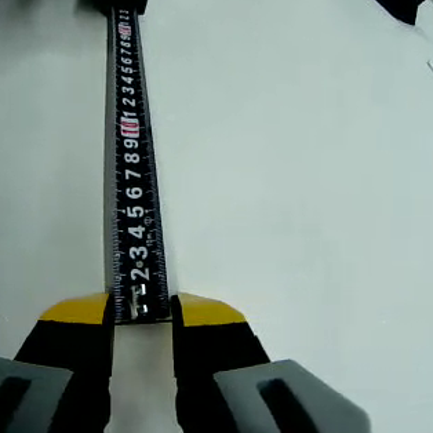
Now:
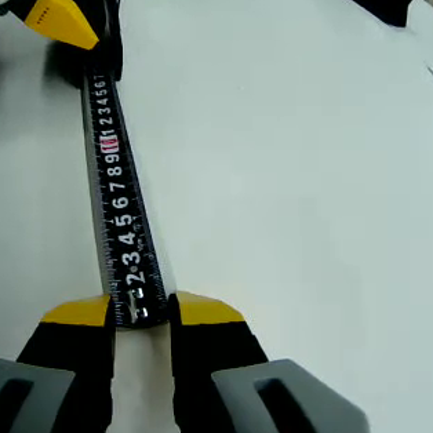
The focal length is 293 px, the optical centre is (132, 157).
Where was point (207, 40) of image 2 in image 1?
[225, 2]
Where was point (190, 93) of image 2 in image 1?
[205, 40]
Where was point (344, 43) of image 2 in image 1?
[352, 27]
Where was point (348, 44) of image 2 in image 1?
[355, 29]
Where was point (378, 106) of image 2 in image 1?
[374, 84]
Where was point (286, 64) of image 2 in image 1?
[294, 32]
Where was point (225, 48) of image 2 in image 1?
[241, 11]
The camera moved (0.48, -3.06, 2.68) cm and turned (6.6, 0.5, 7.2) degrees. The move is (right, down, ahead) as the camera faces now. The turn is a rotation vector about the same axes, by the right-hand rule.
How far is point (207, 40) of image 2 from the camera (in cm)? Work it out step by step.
Same point in image 1: (225, 2)
Lens distortion: too large to triangulate
Estimated depth ≈ 25.5 cm
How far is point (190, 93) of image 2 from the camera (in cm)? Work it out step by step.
Same point in image 1: (205, 40)
Lens distortion: too large to triangulate
Estimated depth ≈ 21.1 cm
